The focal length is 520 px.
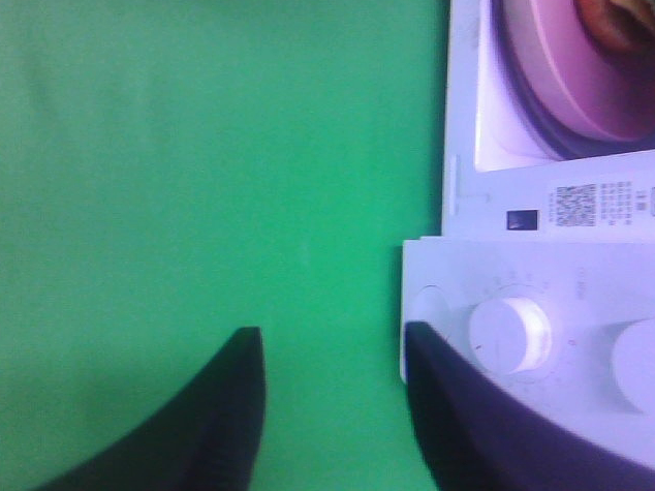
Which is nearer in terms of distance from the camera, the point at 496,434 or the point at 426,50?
the point at 496,434

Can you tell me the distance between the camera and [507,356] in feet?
0.82

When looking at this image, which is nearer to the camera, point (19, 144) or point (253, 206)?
point (19, 144)

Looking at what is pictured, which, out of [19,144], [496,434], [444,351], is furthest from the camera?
[19,144]

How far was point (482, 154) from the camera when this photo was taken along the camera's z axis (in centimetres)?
30.7

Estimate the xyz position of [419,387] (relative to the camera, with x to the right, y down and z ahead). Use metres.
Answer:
(0.020, 0.031, 0.116)

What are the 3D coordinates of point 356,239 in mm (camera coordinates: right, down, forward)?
(20, -4, 344)

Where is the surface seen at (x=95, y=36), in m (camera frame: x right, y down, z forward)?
(-0.113, -0.102, 0.251)

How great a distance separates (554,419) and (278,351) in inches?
6.10

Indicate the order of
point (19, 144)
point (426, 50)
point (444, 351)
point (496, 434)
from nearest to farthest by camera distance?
point (496, 434), point (444, 351), point (19, 144), point (426, 50)

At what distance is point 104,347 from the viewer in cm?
26.4

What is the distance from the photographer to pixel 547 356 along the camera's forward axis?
249 mm

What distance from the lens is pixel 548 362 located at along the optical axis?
0.814 ft

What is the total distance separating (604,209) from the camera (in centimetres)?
22.9

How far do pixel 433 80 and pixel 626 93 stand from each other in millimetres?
128

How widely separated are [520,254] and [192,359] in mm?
210

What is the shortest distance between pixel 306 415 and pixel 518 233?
0.17 metres

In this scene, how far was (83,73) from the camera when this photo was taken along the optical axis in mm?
249

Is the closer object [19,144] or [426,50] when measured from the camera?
[19,144]

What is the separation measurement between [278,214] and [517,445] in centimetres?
24.8

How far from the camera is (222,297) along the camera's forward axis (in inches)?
11.65

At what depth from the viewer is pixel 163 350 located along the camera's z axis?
28.0cm

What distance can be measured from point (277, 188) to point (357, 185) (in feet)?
0.20
